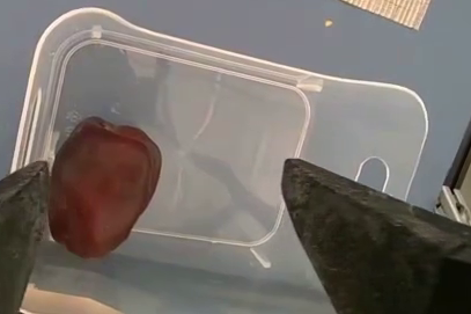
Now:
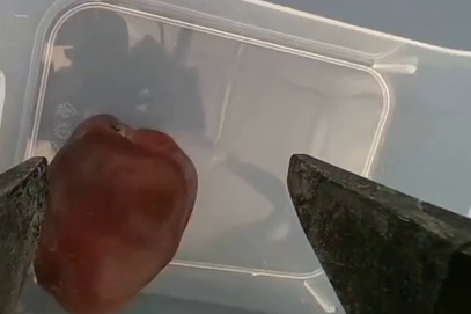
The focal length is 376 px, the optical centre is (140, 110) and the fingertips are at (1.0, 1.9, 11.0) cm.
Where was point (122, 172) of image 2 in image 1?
[107, 152]
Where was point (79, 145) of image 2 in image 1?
[77, 136]
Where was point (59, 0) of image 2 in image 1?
[71, 38]
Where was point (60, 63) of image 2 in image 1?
[70, 79]
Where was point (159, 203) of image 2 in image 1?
[132, 172]
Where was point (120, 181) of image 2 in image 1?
[106, 158]
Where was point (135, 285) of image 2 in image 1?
[120, 228]
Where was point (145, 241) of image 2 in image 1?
[124, 197]
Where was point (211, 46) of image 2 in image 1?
[175, 69]
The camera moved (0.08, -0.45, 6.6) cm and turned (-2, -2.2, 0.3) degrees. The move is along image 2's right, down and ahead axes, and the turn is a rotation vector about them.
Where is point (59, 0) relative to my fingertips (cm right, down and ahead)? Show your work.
Same point in image 1: (71, 38)
Lens distortion: small
Without the rotation = (71, 38) rotated by (2, 2.2, -0.3) degrees = (85, 25)
Shift in x = 85 - 59 = 26 px
Pixels from centre = 85 - 140 = -55 px
Depth = (focal length · move right - pixels from centre · move ahead) / shift = (376 · 0.08 - (-55) · 6.6) / 26 = (30.08 - (-363)) / 26 = 393.08 / 26 = 15.1 cm
Right of the camera = (x - centre x) · depth / focal length = (59 - 140) · 15.1 / 376 = -3.3 cm
Down from the camera = (y - centre y) · depth / focal length = (0 - 110) · 15.1 / 376 = -4.4 cm
Offset = (right, down, depth) - fingertips = (-3.3, -4.4, 15.1) - (1.0, 1.9, 11.0) = (-4.3, -6.3, 4.1) cm
Between the fingers? no
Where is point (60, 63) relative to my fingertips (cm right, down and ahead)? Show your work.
Same point in image 1: (70, 79)
Lens distortion: small
Without the rotation = (70, 79) rotated by (2, 2.2, -0.3) degrees = (84, 66)
Shift in x = 84 - 60 = 24 px
Pixels from centre = 84 - 140 = -56 px
Depth = (focal length · move right - pixels from centre · move ahead) / shift = (376 · 0.08 - (-56) · 6.6) / 24 = (30.08 - (-369.6)) / 24 = 399.68 / 24 = 16.7 cm
Right of the camera = (x - centre x) · depth / focal length = (60 - 140) · 16.7 / 376 = -3.6 cm
Down from the camera = (y - centre y) · depth / focal length = (63 - 110) · 16.7 / 376 = -2.1 cm
Offset = (right, down, depth) - fingertips = (-3.6, -2.1, 16.7) - (1.0, 1.9, 11.0) = (-4.6, -4.0, 5.7) cm
Between the fingers? no
